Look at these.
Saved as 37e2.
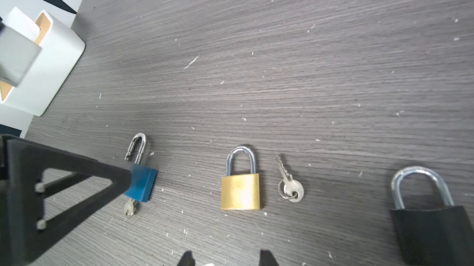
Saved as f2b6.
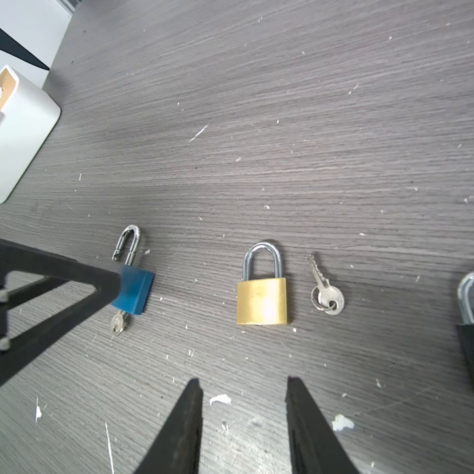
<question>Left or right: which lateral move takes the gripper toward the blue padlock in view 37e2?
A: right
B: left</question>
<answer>B</answer>
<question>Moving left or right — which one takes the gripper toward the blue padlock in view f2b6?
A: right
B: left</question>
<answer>B</answer>
